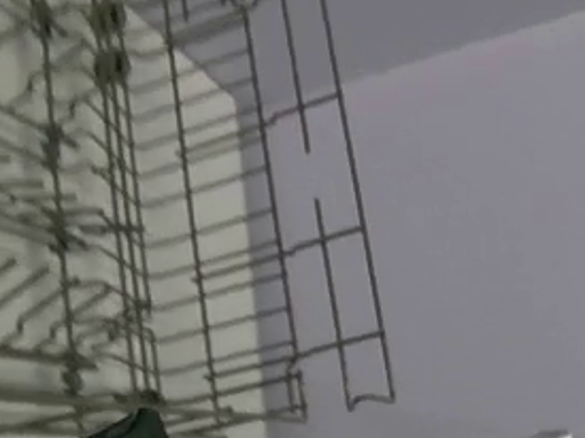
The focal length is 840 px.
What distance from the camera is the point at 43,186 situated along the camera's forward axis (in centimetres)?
68.4

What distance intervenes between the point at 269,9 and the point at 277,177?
234mm

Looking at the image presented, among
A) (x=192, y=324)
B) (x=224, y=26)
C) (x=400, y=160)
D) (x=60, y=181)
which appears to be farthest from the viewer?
(x=400, y=160)

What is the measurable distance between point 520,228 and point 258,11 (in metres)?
0.37

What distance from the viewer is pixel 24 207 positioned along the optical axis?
0.67 m

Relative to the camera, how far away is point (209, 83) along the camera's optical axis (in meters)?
1.05

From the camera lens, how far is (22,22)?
2.394 feet

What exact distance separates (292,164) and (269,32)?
0.600ft

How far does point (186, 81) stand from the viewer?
99.4 centimetres

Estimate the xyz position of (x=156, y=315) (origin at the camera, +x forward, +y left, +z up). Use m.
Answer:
(0.812, 0.126, -0.093)

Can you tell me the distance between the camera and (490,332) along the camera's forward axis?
36.10 inches

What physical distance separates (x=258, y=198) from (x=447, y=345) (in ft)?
1.04

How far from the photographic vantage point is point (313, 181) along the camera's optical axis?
3.551ft

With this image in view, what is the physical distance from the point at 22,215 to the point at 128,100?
215 mm

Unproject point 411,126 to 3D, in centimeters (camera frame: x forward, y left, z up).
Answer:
(104.2, -14.9, 11.3)

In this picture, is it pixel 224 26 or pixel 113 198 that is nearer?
pixel 113 198

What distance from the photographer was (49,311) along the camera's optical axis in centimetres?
66.4

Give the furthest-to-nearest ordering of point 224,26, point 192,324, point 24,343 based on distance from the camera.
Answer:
point 224,26 → point 192,324 → point 24,343

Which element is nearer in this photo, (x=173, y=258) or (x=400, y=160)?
(x=173, y=258)

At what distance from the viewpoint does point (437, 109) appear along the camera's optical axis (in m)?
1.03

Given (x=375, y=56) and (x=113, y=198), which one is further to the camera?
(x=375, y=56)

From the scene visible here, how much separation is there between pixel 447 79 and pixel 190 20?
12.34 inches

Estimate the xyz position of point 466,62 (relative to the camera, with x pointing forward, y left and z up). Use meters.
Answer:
(1.033, -0.215, 0.191)
